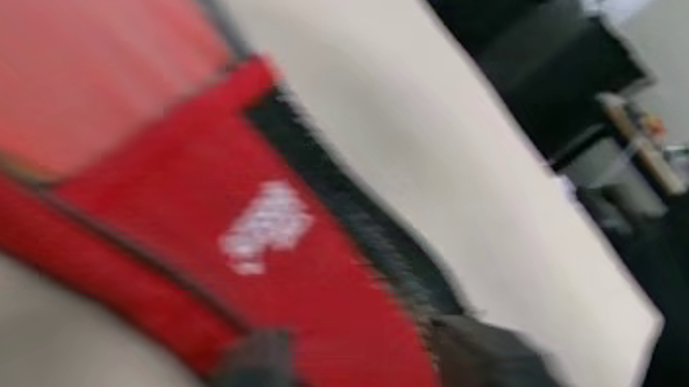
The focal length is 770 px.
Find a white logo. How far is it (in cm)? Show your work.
Position in the image: (277, 218)
Endpoints: (242, 213), (289, 248)
Apparent size = √((289 - 242)² + (248 - 213)²) = 59 px
Physical size ≈ 1.5 cm
Depth = focal length · physical size / apparent size = 770 · 1.5 / 59 = 19.6 cm
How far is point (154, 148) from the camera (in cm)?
18.5
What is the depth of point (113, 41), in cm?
20.8
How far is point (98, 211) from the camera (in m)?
0.162
